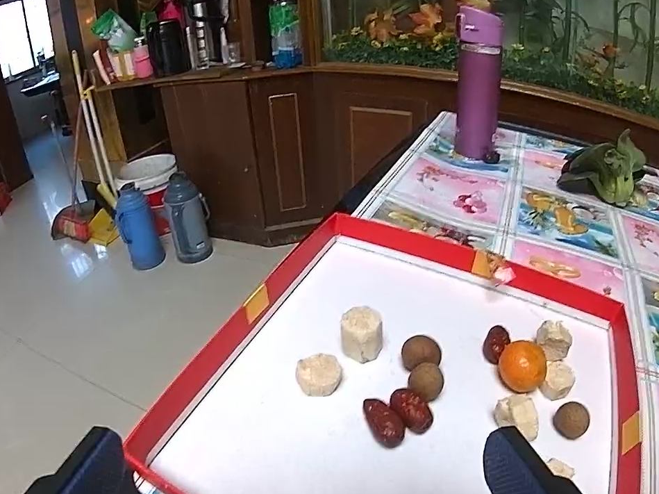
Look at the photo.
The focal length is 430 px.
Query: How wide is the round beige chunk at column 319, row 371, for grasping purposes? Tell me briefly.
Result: 2.7 cm wide.
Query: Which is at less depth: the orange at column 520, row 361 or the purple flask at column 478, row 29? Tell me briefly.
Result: The orange is closer.
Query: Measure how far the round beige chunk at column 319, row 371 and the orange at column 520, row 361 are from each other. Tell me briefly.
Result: Roughly 12.2 cm in a straight line.
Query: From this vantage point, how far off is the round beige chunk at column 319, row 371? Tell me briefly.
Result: The camera is 24.7 cm from the round beige chunk at column 319, row 371.
